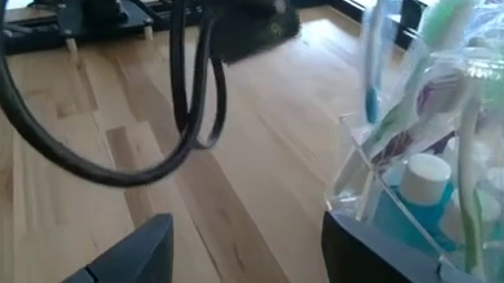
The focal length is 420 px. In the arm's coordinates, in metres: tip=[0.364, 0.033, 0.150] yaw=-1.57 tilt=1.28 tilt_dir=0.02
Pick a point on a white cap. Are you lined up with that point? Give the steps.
White cap: pixel (423, 182)
Spot straight below the gripper: below the image
Error right in the image ≈ 0.097 m
Error up in the image ≈ 0.093 m
Image right, in the arm's axes = (cos(yaw), sin(yaw)) = (cos(-1.57), sin(-1.57)) = (0.001, -1.000)
Image up, in the arm's axes = (-sin(yaw), cos(yaw)) = (1.000, 0.001)
Move = error right × image right + error up × image up = 0.097 × (0.001, -1.000) + 0.093 × (1.000, 0.001) = (0.093, -0.097) m
Goal = tip + move = (0.364, 0.033) + (0.093, -0.097) = (0.457, -0.064) m
Distance to move = √(0.093² + (-0.097)²) = 0.134 m
Lined up (within 0.02 m)? 0.134 ≥ 0.02, so no
